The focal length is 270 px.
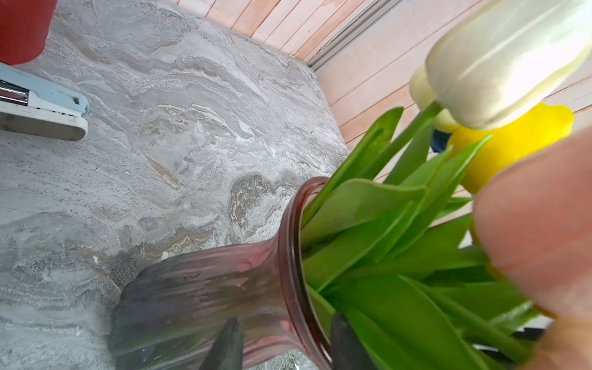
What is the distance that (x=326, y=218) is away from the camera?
0.12 meters

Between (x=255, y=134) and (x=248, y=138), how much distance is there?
0.074 feet

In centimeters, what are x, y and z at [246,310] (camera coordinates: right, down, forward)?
(-2.8, 6.6, 15.6)

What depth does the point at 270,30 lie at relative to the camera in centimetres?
63.2

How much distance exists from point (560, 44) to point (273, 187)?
0.40 metres

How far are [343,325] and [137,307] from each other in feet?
0.63

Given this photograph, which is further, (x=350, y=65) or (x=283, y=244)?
(x=350, y=65)

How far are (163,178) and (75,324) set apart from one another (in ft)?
0.49

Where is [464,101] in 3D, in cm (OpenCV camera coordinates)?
(5.4, -2.6, 8.9)

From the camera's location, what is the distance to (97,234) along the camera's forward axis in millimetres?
244

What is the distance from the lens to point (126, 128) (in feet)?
0.98

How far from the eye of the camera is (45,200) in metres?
0.22

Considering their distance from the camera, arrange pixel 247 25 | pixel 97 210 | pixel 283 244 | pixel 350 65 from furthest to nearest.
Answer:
1. pixel 350 65
2. pixel 247 25
3. pixel 97 210
4. pixel 283 244

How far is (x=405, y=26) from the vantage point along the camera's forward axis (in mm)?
708

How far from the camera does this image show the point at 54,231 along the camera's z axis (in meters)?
0.22

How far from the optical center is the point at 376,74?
76.7 centimetres

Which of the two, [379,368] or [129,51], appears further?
[129,51]

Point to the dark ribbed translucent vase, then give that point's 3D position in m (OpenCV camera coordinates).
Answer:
(201, 302), at (-0.062, 0.071, 0.177)
